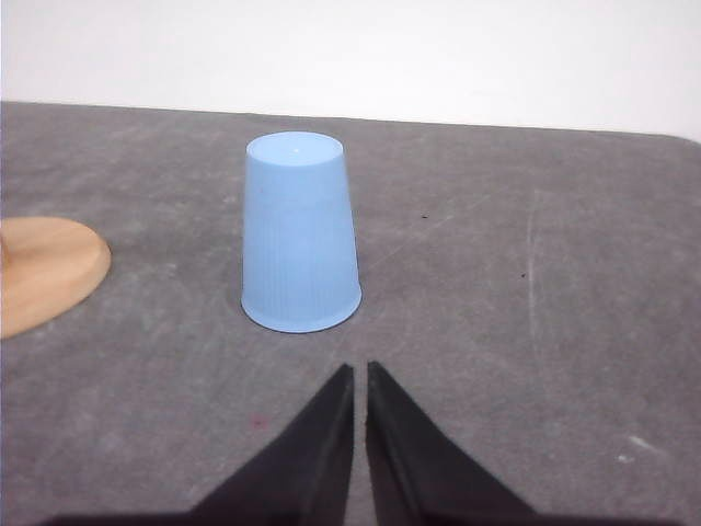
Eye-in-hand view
What's the range from the camera to the surface at x=353, y=151 in centimetres? Answer in JSON.
=> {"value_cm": 59.7}
Depth-wise, the surface at x=546, y=289 or the surface at x=273, y=340: which comes first? Answer in JSON.
=> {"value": "surface at x=273, y=340"}
i need the depth for the surface at x=652, y=415
Use centimetres. Answer in JSON.
=> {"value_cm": 26.9}
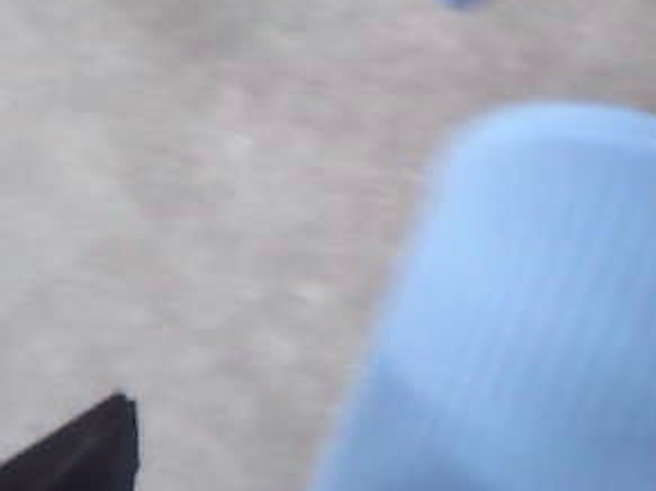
What's the range from the camera to the surface at x=143, y=255 in centimetres? Answer in JSON.
=> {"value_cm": 41.8}
Depth-wise, the surface at x=251, y=64 or the surface at x=575, y=444: which comes first? Answer in JSON.
=> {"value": "surface at x=575, y=444"}
i need the depth for the surface at x=524, y=302
Use centimetres. Answer in JSON.
=> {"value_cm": 14.3}
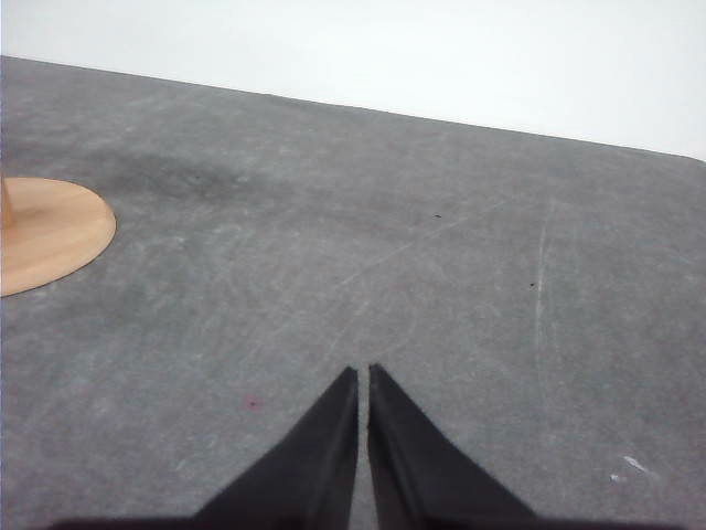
What's the range from the camera to the surface at x=394, y=476 in centimetres? Answer in JSON.
=> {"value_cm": 8.1}
Depth-wise, the surface at x=230, y=89 or the surface at x=47, y=380: which comes first? Answer in JSON.
=> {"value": "surface at x=47, y=380"}
i need the depth for the surface at x=452, y=413
Use centimetres. Answer in JSON.
=> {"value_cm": 26.6}
